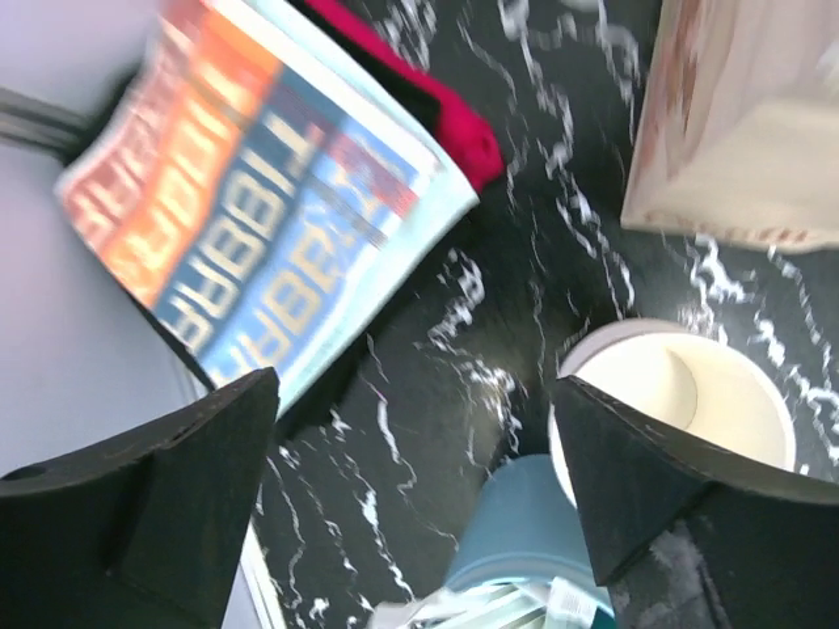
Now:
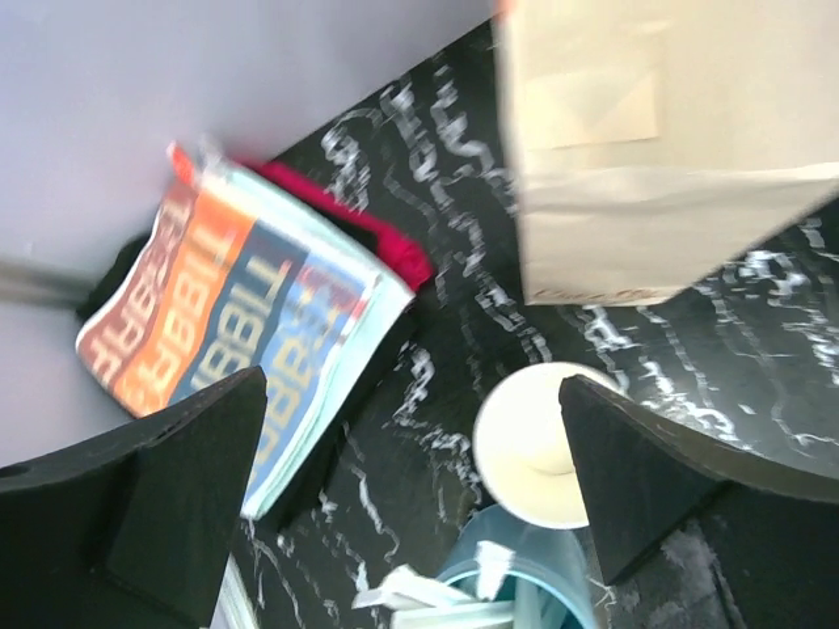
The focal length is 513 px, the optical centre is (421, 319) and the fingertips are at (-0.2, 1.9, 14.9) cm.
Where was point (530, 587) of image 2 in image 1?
[569, 570]
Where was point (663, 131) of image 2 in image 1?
out of view
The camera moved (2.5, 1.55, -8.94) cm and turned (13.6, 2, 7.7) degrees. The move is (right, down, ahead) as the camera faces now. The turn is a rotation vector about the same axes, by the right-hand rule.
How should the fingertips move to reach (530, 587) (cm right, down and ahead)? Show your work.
Match in image 1: (569, 570)
Lens distortion: small
Corrected for the turn = (569, 570) rotated by (-13.6, -2, -7.7) degrees = (617, 713)
Parallax in y = 713 - 587 = 126 px
Pixels from centre = 713 - 319 = 394 px
Depth = (focal length · move down - pixels from centre · move ahead) / parallax = (513 · 1.55 - 394 · (-8.94)) / 126 = (795.15 - (-3522.36)) / 126 = 4317.51 / 126 = 34.3 cm
Right of the camera ≈ 7.4 cm
Down from the camera ≈ 18.2 cm
Offset = (right, down, depth) - fingertips = (7.4, 18.2, 34.3) - (-0.2, 1.9, 14.9) = (7.6, 16.3, 19.4) cm
Between the fingers? no
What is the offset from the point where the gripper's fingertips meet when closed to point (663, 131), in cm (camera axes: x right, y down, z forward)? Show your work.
Match in image 1: out of view, so can't triangulate
Estimated depth ≈ 17.1 cm
Right of the camera = (x - centre x) · depth / focal length = (663 - 421) · 17.1 / 513 = 8.1 cm
Down from the camera = (y - centre y) · depth / focal length = (131 - 319) · 17.1 / 513 = -6.3 cm
Offset = (right, down, depth) - fingertips = (8.1, -6.3, 17.1) - (-0.2, 1.9, 14.9) = (8.3, -8.2, 2.2) cm
Between the fingers? no
